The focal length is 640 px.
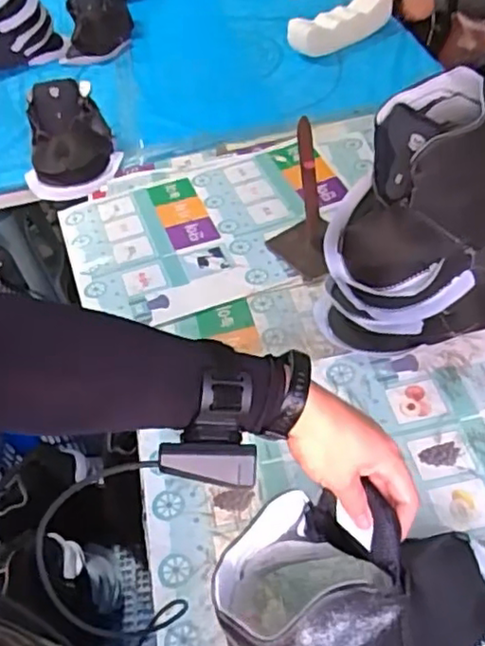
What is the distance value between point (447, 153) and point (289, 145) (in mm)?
650

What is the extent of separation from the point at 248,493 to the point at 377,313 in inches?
12.08

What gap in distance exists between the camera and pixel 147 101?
1470 millimetres

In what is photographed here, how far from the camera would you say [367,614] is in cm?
50.1

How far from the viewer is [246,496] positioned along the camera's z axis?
783 millimetres

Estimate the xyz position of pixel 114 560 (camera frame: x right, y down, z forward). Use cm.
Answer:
(-30.4, 56.4, 150.6)

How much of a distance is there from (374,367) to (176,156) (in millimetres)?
677

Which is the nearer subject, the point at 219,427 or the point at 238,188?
the point at 219,427

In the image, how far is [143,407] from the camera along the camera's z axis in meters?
0.438

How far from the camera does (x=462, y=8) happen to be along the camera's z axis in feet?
6.175

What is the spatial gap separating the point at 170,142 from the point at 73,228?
0.339 meters

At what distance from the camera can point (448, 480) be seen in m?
0.773

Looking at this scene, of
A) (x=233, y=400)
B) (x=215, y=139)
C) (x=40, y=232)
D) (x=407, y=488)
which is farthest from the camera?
(x=40, y=232)

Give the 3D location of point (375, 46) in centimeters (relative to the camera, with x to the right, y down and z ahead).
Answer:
(34.2, -70.8, 168.8)

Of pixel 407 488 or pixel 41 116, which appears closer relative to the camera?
pixel 407 488

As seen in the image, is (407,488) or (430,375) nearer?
(407,488)

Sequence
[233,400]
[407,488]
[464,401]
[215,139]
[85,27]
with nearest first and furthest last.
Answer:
[233,400]
[407,488]
[464,401]
[215,139]
[85,27]

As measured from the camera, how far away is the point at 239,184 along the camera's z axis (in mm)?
1263

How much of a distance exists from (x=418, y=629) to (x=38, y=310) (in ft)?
1.403

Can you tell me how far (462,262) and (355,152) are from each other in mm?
564

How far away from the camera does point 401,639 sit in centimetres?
55.3

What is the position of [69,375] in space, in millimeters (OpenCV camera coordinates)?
(-107, 33, 397)

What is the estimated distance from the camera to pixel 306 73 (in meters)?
1.577
